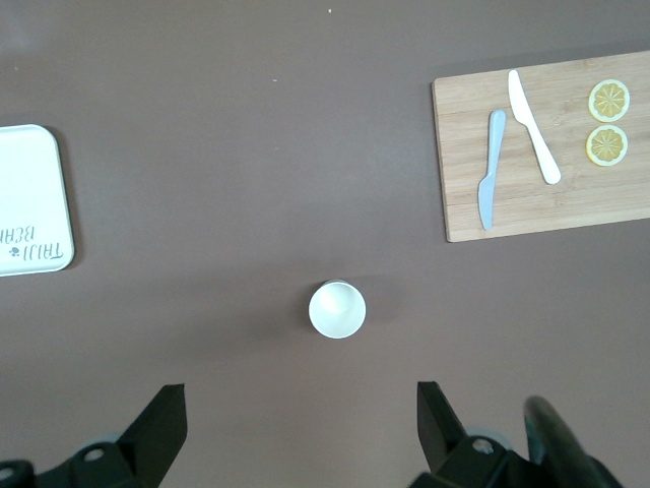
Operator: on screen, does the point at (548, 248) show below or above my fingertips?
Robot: In the shot, the point at (548, 248) is above the fingertips.
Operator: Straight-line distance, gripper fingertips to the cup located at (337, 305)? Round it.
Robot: Distance is 0.38 meters.
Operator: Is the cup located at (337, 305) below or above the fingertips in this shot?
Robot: The cup located at (337, 305) appears above the fingertips in the shot.
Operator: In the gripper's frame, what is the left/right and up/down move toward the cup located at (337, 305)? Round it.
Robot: You'd move 0.03 meters right and 0.07 meters down.
